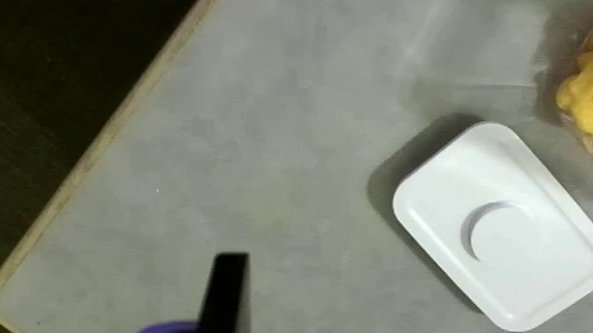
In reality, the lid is 10.7 cm wide.
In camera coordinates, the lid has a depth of 53.7 cm.
